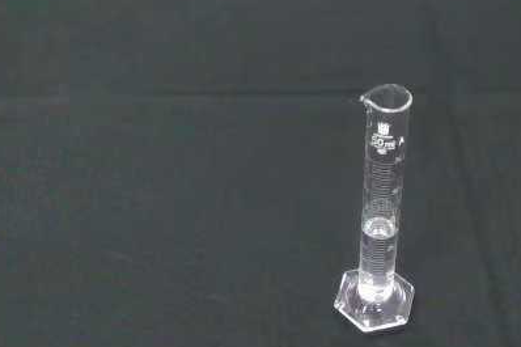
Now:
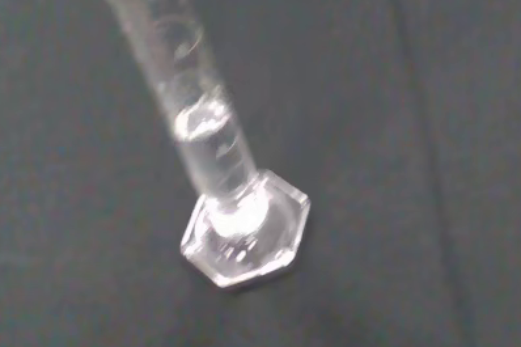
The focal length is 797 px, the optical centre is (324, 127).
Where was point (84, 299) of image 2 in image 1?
[271, 328]
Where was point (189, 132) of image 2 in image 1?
[369, 232]
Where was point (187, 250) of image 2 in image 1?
[338, 305]
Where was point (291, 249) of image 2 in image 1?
[405, 316]
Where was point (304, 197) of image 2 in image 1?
[412, 286]
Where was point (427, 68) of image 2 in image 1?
[486, 214]
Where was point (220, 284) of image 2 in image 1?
[363, 330]
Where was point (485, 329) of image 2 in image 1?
out of view
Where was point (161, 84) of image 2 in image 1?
[372, 205]
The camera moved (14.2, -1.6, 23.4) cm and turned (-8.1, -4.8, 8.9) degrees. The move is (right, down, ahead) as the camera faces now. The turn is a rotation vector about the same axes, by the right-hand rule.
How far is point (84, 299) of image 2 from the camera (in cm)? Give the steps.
In image 1: (271, 328)
Lens distortion: small
Without the rotation = (271, 328) rotated by (8.1, 4.8, -8.9) degrees = (360, 212)
Parallax in x = 360 - 84 = 276 px
Pixels from centre = 360 - 324 = 36 px
Depth = (focal length * move right - pixels from centre * move ahead) / parallax = (797 * 14.2 - 36 * 23.4) / 276 = (11317.4 - 842.4) / 276 = 10475 / 276 = 38.0 cm
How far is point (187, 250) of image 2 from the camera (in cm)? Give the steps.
In image 1: (338, 305)
Lens distortion: small
Without the rotation = (338, 305) rotated by (8.1, 4.8, -8.9) degrees = (422, 181)
Parallax in x = 422 - 187 = 235 px
Pixels from centre = 422 - 324 = 98 px
Depth = (focal length * move right - pixels from centre * move ahead) / parallax = (797 * 14.2 - 98 * 23.4) / 235 = (11317.4 - 2293.2) / 235 = 9024.2 / 235 = 38.4 cm
